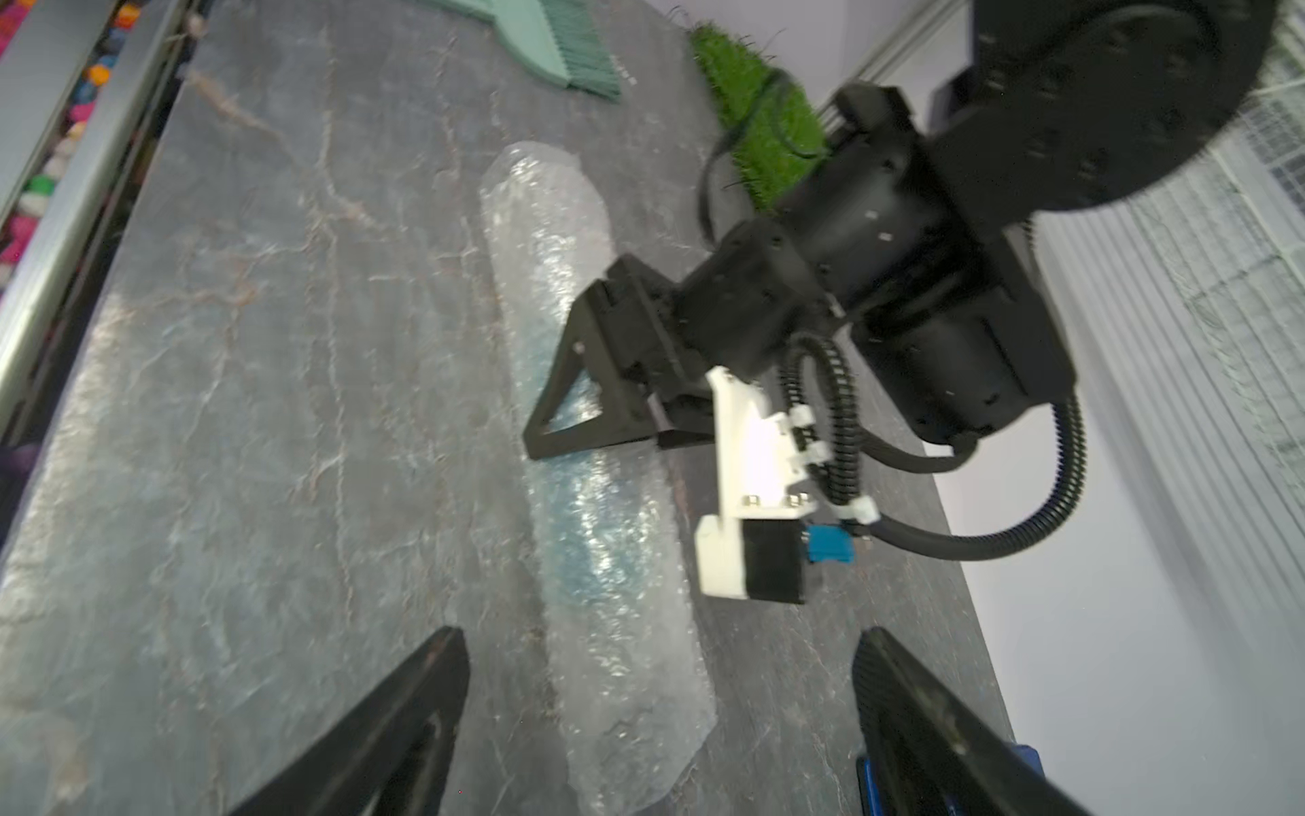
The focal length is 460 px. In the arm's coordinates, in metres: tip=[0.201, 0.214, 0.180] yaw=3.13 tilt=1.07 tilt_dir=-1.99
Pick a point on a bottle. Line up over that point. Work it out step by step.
Bottle: at (601, 557)
Going straight down, the gripper lands at: (447, 654)
Error right in the picture ≈ 0.049 m
Error up in the picture ≈ 0.040 m
Picture right, in the arm's axes = (cos(yaw), sin(yaw)) = (cos(3.13), sin(3.13)) = (-1.000, 0.012)
Picture up, in the arm's axes = (-sin(yaw), cos(yaw)) = (-0.012, -1.000)
Move = error right × picture right + error up × picture up = 0.049 × (-1.000, 0.012) + 0.040 × (-0.012, -1.000) = (-0.049, -0.039) m
Goal = tip + move = (0.201, 0.214) + (-0.049, -0.039) = (0.152, 0.175) m
Distance to move = √((-0.049)² + (-0.039)²) = 0.063 m
Lined up before moving (within 0.02 m)? 0.063 ≥ 0.02, so no
